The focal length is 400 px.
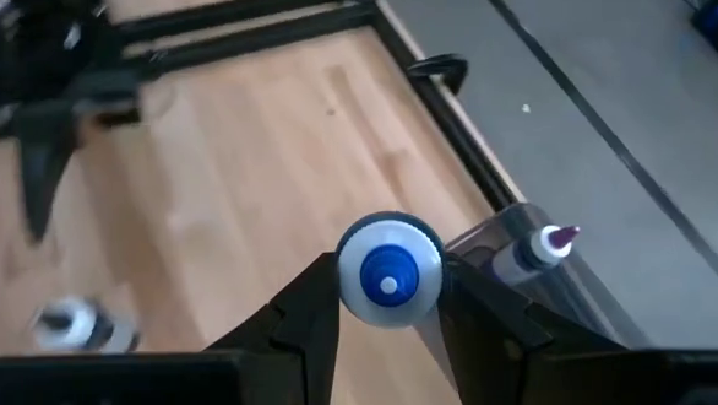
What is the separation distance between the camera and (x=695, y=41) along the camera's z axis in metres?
2.048

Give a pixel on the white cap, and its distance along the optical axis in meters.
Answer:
[359, 250], 0.098 meters

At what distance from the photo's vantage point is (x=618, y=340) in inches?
15.18

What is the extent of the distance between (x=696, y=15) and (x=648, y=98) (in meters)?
0.705

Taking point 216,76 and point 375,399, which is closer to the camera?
point 375,399

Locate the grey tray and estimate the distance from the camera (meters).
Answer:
[594, 300], 0.402 meters

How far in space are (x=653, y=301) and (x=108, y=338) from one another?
1.661 metres

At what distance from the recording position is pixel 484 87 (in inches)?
65.91

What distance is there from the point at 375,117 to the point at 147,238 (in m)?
0.275

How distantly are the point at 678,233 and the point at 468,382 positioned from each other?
188.1 centimetres

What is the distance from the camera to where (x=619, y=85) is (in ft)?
5.956

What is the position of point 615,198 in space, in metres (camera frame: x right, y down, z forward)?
(1.002, -0.017, 1.545)

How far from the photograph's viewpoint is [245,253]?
14.64 inches

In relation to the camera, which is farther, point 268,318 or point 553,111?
point 553,111

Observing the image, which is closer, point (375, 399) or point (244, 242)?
point (375, 399)

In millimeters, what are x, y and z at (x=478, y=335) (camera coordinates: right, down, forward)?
(23, 25, 75)

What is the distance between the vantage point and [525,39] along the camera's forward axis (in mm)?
1851

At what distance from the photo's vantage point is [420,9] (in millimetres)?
1812

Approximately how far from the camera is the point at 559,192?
1.516 metres
